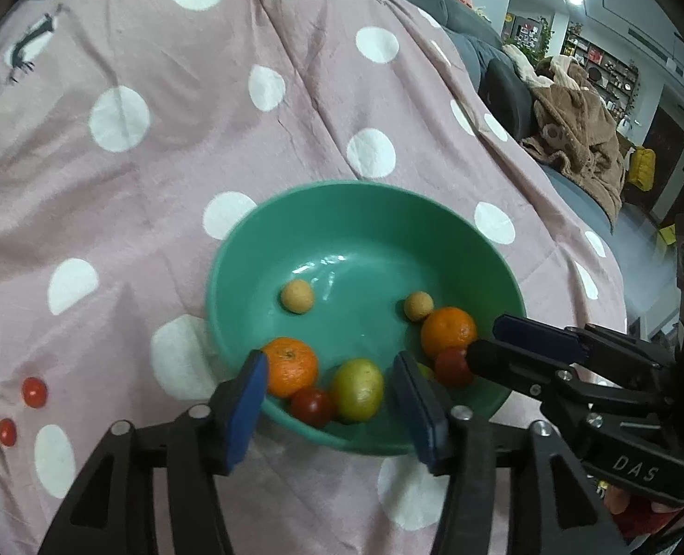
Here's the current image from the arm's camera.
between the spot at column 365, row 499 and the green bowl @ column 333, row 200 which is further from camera It's the green bowl @ column 333, row 200.
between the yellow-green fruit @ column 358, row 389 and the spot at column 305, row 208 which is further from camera It's the spot at column 305, row 208.
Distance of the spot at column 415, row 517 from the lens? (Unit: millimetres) 131 mm or so.
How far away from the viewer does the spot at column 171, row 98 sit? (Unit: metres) Maybe 0.220 m.
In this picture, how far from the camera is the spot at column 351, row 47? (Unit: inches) 12.2 in, roughly.
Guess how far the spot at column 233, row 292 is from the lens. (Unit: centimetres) Its depth is about 17.4 cm.
